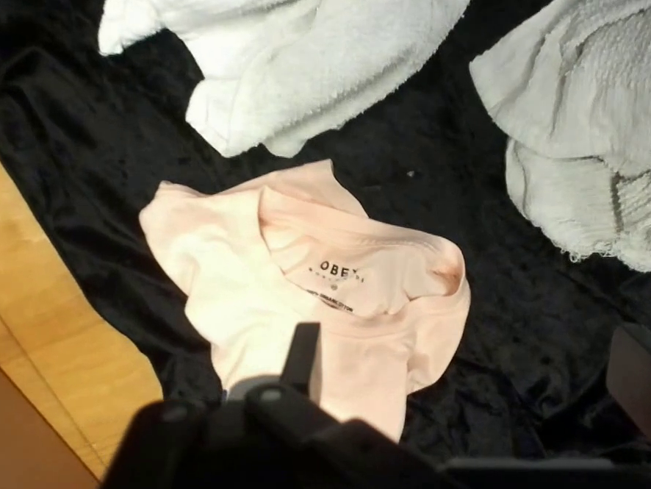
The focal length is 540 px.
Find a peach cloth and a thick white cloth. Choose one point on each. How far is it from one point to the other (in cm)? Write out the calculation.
Peach cloth: at (273, 251), depth ≈ 37.4 cm
Thick white cloth: at (646, 94), depth ≈ 28.9 cm
Offset in the image plane ≈ 22.9 cm
Depth offset = 37.4 - 28.9 = 8.5 cm
Total distance = sqrt(offset in the image plane^2 + depth offset^2) = sqrt(22.9^2 + 8.5^2) = 24.4 cm
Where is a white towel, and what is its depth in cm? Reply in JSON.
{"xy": [303, 59], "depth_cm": 31.9}
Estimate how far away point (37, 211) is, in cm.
38.6
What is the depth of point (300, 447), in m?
0.10
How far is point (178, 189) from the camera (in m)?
0.35
